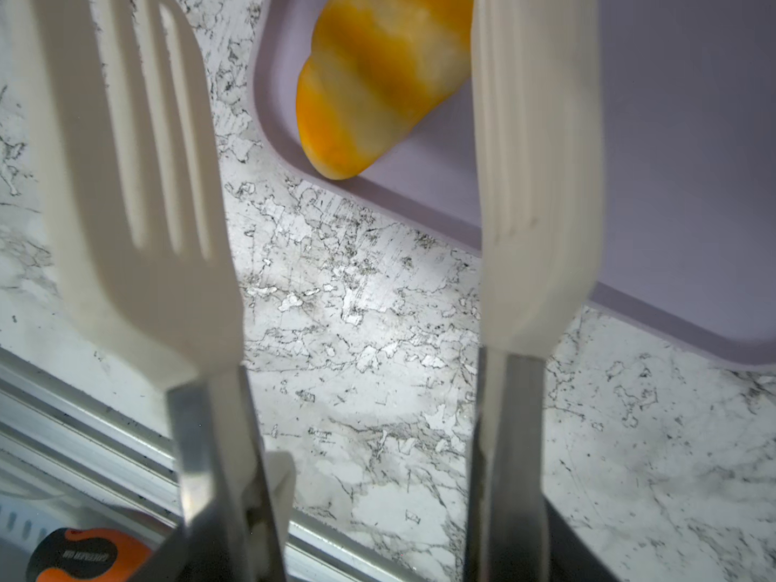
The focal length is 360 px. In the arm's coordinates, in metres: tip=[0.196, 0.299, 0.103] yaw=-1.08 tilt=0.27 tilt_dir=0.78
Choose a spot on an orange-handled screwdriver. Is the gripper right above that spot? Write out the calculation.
Orange-handled screwdriver: pixel (86, 556)
Where the gripper would land: (394, 319)
Offset right in the picture: about -0.177 m
Offset up in the picture: about -0.139 m
Picture right, in the arm's axes = (cos(yaw), sin(yaw)) = (cos(-1.08), sin(-1.08)) = (0.471, -0.882)
Picture up, in the arm's axes = (-sin(yaw), cos(yaw)) = (0.882, 0.471)
Move = offset right * picture right + offset up * picture up = -0.177 * (0.471, -0.882) + (-0.139) * (0.882, 0.471) = (-0.206, 0.091) m
Goal = tip + move = (0.196, 0.299) + (-0.206, 0.091) = (-0.010, 0.390) m
Distance to move = sqrt((-0.206)^2 + 0.091^2) = 0.225 m
Lined up (within 0.02 m)? 0.225 >= 0.02, so no
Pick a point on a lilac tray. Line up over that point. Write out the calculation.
Lilac tray: pixel (714, 135)
Where the gripper would land: (394, 319)
Offset right in the picture: about 0.133 m
Offset up in the picture: about 0.083 m
Picture right, in the arm's axes = (cos(yaw), sin(yaw)) = (cos(-1.08), sin(-1.08)) = (0.471, -0.882)
Picture up, in the arm's axes = (-sin(yaw), cos(yaw)) = (0.882, 0.471)
Move = offset right * picture right + offset up * picture up = 0.133 * (0.471, -0.882) + 0.083 * (0.882, 0.471) = (0.136, -0.078) m
Goal = tip + move = (0.196, 0.299) + (0.136, -0.078) = (0.332, 0.221) m
Distance to move = sqrt(0.136^2 + (-0.078)^2) = 0.157 m
Lined up before moving (within 0.02 m)? 0.157 >= 0.02, so no
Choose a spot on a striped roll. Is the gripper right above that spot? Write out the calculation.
Striped roll: pixel (388, 51)
Where the gripper would land: (394, 319)
Offset right in the picture: about -0.002 m
Offset up in the picture: about 0.107 m
Picture right, in the arm's axes = (cos(yaw), sin(yaw)) = (cos(-1.08), sin(-1.08)) = (0.471, -0.882)
Picture up, in the arm's axes = (-sin(yaw), cos(yaw)) = (0.882, 0.471)
Move = offset right * picture right + offset up * picture up = -0.002 * (0.471, -0.882) + 0.107 * (0.882, 0.471) = (0.093, 0.052) m
Goal = tip + move = (0.196, 0.299) + (0.093, 0.052) = (0.289, 0.351) m
Distance to move = sqrt(0.093^2 + 0.052^2) = 0.107 m
Lined up (within 0.02 m)? 0.107 >= 0.02, so no
